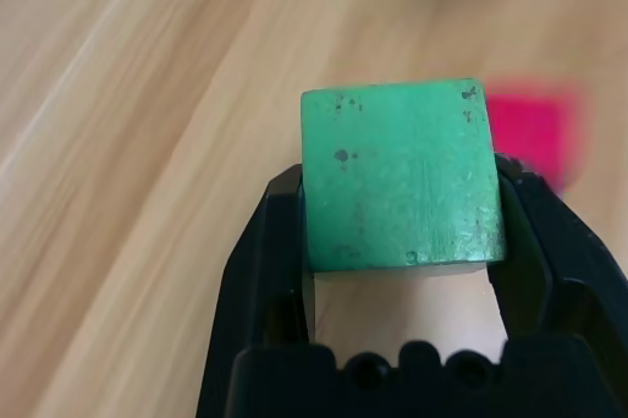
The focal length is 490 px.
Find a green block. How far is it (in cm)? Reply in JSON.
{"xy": [402, 172], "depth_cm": 10.0}
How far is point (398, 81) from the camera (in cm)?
25.4
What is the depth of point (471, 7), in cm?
27.2
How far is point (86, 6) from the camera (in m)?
0.295
